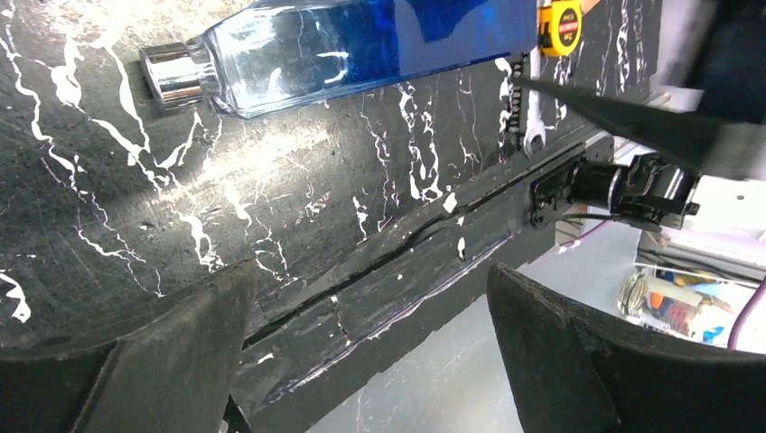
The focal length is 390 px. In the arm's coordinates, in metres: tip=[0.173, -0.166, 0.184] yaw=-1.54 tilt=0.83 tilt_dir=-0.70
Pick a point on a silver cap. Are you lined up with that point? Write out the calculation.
Silver cap: pixel (171, 69)
Spot straight below the gripper: (231, 188)
Error right in the image ≈ -0.033 m
Error up in the image ≈ 0.079 m
Image right, in the arm's axes = (cos(yaw), sin(yaw)) = (cos(-1.54), sin(-1.54)) = (0.031, -1.000)
Image up, in the arm's axes = (-sin(yaw), cos(yaw)) = (1.000, 0.031)
Move = error right × image right + error up × image up = -0.033 × (0.031, -1.000) + 0.079 × (1.000, 0.031) = (0.078, 0.035) m
Target = tip + move = (0.173, -0.166) + (0.078, 0.035) = (0.251, -0.131) m
Length of the move = √(0.078² + 0.035²) = 0.085 m
Lined up (within 0.02 m)? 0.085 ≥ 0.02, so no
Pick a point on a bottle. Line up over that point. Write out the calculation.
Bottle: pixel (269, 68)
Spot straight below the gripper: (231, 188)
Error right in the image ≈ 0.011 m
Error up in the image ≈ 0.079 m
Image right, in the arm's axes = (cos(yaw), sin(yaw)) = (cos(-1.54), sin(-1.54)) = (0.031, -1.000)
Image up, in the arm's axes = (-sin(yaw), cos(yaw)) = (1.000, 0.031)
Move = error right × image right + error up × image up = 0.011 × (0.031, -1.000) + 0.079 × (1.000, 0.031) = (0.079, -0.009) m
Target = tip + move = (0.173, -0.166) + (0.079, -0.009) = (0.252, -0.175) m
Length of the move = √(0.079² + (-0.009)²) = 0.080 m
Lined up before the move (within 0.02 m)? 0.080 ≥ 0.02, so no
